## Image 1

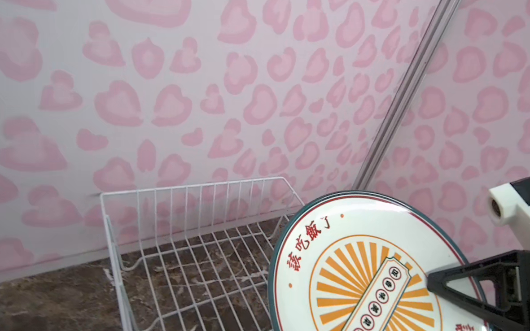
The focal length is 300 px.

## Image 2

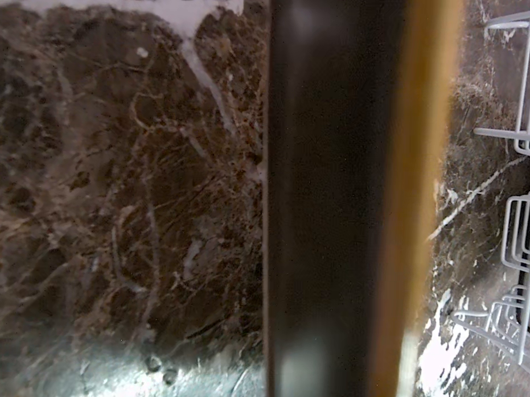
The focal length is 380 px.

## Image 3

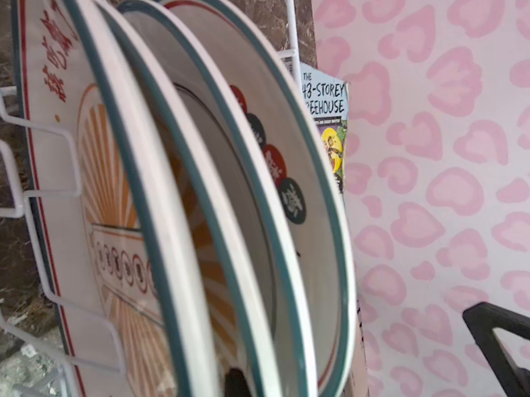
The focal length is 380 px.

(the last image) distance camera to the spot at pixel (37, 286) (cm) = 21.3
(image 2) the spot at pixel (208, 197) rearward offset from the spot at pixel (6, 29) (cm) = 4.6
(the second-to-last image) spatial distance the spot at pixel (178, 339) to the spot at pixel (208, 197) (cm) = 5.5
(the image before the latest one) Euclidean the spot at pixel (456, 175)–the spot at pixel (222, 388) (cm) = 23.0
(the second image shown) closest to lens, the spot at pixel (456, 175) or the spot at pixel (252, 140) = spot at pixel (252, 140)
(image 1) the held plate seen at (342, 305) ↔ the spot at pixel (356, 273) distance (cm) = 3.3
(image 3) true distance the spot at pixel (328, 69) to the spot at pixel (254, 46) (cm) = 54.4
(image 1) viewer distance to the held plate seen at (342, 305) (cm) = 25.0
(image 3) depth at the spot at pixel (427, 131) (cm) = 60.6
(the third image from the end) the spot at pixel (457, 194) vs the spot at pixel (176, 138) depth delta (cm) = 15.8
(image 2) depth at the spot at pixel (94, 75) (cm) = 12.4
